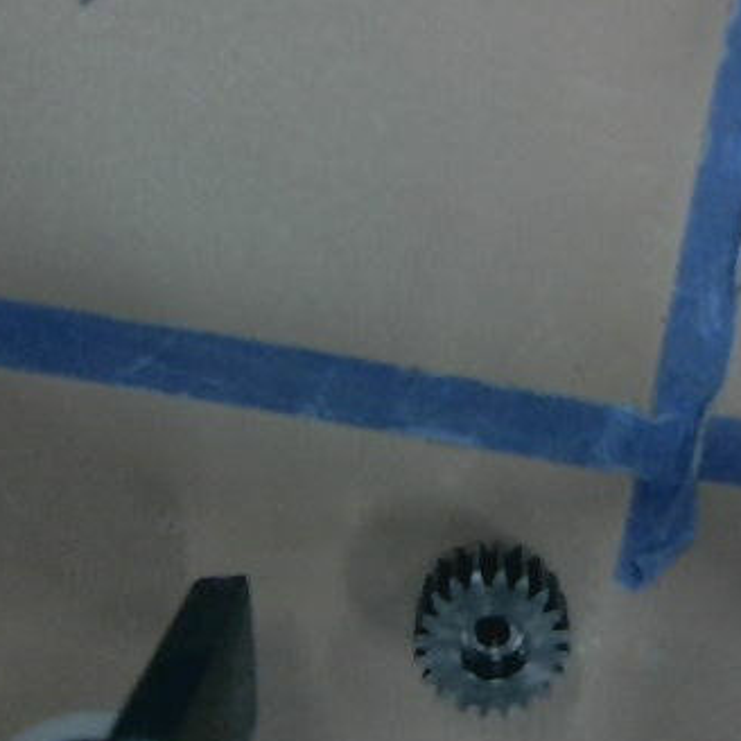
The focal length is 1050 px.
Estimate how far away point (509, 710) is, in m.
0.156
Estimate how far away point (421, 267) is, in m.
0.149
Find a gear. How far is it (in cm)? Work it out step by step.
Position in the image: (489, 638)
Edge pixels: (491, 545), (491, 710)
Size in pixels = 710 - 545 = 165 px
True size ≈ 2.3 cm
Depth = focal length · true size / size in pixels = 1050 · 2.3 / 165 = 14.6 cm
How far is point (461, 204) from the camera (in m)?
0.148
